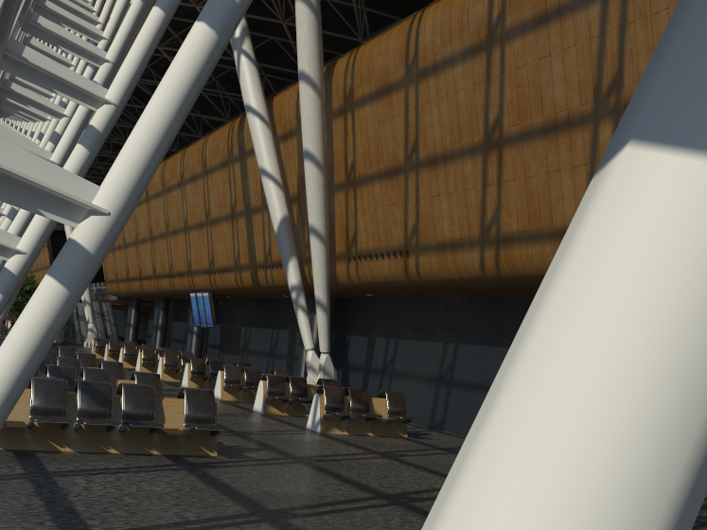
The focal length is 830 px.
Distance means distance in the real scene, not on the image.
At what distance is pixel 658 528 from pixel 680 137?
219 millimetres

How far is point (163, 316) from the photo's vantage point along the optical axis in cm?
3999

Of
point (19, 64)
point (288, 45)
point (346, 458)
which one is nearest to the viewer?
point (19, 64)

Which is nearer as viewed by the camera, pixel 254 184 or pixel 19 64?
pixel 19 64

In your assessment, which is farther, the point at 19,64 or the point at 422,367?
the point at 422,367

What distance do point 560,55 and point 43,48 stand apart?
30.6ft

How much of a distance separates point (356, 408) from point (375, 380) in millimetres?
5898

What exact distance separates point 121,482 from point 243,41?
16013 mm

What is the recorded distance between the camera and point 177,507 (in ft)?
25.1

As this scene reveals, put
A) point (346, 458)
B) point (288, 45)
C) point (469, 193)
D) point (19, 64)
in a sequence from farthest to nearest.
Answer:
point (288, 45) > point (469, 193) > point (346, 458) > point (19, 64)

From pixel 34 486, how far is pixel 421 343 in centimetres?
1272

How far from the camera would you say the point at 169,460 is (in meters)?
10.4

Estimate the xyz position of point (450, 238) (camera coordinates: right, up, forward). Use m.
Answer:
(1.83, 0.48, 15.70)

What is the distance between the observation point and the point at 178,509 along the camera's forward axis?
24.8 feet

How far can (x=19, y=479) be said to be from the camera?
8.27 meters

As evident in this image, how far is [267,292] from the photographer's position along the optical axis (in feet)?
85.0

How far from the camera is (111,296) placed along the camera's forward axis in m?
48.3

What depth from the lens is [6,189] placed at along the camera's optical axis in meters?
2.86

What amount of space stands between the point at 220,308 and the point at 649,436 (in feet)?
101

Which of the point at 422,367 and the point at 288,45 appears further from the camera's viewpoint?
the point at 288,45

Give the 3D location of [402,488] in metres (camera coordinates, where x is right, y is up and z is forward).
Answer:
(0.60, -2.72, 9.94)

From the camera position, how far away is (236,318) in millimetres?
32124

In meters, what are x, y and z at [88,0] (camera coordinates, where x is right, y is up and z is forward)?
(-5.68, 5.64, 18.96)
